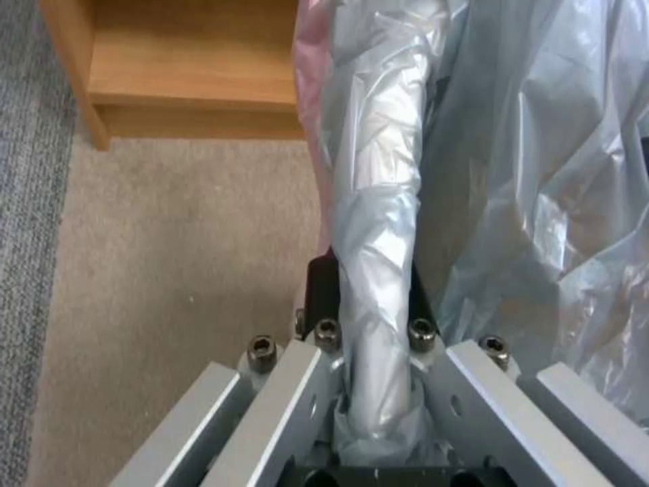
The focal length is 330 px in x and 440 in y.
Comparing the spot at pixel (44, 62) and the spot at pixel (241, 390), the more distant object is the spot at pixel (44, 62).
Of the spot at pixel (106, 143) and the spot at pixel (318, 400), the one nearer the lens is the spot at pixel (318, 400).
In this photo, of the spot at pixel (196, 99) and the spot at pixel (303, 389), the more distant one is the spot at pixel (196, 99).
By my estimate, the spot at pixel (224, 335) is 36 cm from the camera.
